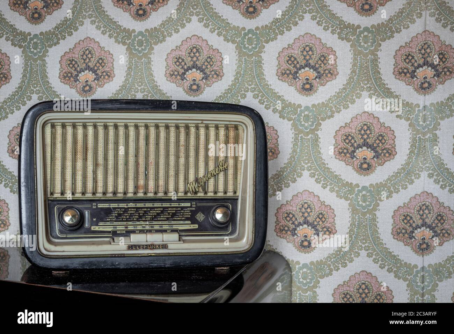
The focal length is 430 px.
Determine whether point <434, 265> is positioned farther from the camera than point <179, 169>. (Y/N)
Y
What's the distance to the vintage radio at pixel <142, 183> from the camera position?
roughly 59.4 centimeters
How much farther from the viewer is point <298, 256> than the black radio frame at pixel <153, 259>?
roughly 12.8 centimeters
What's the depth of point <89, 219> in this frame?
roughly 58.7 centimeters
